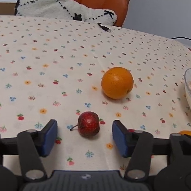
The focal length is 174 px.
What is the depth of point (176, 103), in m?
0.260
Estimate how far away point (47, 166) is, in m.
0.137
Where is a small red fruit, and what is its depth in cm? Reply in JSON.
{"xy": [88, 124], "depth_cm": 16.1}
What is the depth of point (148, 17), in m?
1.415
